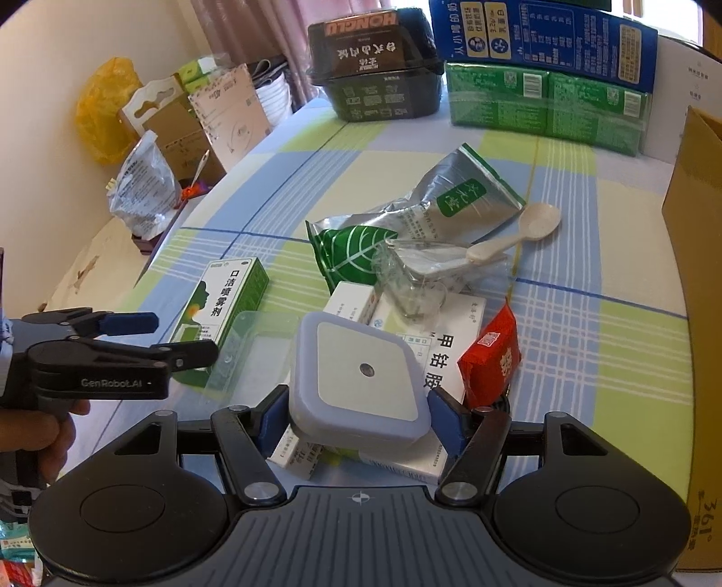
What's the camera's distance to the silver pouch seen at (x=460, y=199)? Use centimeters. 25.2 centimeters.
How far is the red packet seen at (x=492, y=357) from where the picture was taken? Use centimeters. 16.5 centimeters.
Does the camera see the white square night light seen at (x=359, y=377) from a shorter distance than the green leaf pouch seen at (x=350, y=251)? Yes.
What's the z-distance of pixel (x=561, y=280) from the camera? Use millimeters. 230 millimeters.
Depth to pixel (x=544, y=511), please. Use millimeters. 47 millimeters.
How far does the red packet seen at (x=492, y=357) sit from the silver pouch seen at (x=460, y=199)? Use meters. 0.144 meters.
